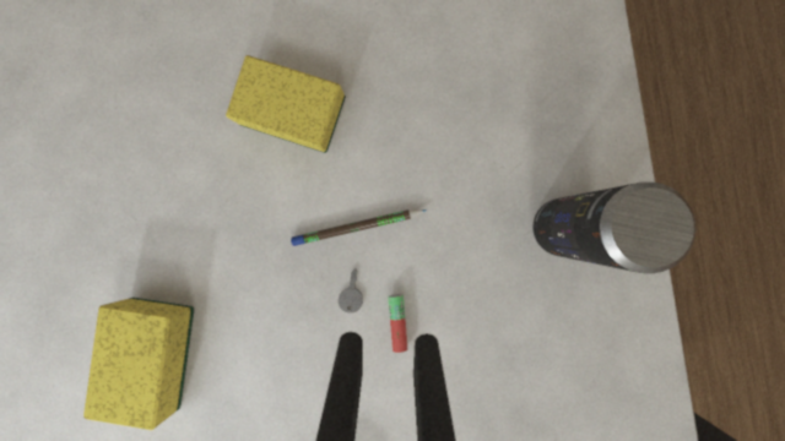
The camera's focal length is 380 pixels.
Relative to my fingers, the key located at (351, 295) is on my left.
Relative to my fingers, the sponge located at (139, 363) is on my left.
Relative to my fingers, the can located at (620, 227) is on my right.
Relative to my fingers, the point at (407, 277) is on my right.
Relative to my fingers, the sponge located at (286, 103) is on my left.
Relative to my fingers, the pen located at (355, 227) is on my left.
